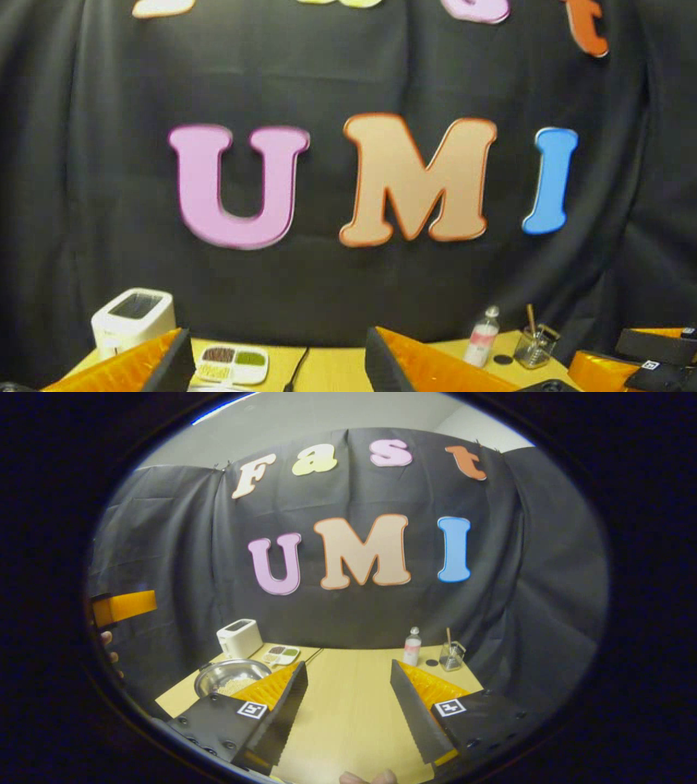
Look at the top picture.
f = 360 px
Based on this photo, what's the distance between the spot at [339, 192] and the spot at [449, 118]?
Options: 300 mm | 143 mm | 68 mm | 32 mm
300 mm
Give the depth of the spot at [195, 114] relative to the camera.
Options: 676 mm | 194 mm | 362 mm | 1262 mm
676 mm
What's the depth to the spot at [9, 232]?
Options: 115 mm | 236 mm | 484 mm
484 mm
From this vantage point, how far off is the spot at [449, 118]?
Options: 1032 mm | 728 mm
728 mm
Where along the depth axis is the spot at [194, 2], counting from the camera?
Options: 125 mm | 630 mm | 368 mm | 215 mm
630 mm
what is distance of the spot at [339, 192] to the camera
Options: 734 mm | 426 mm
734 mm
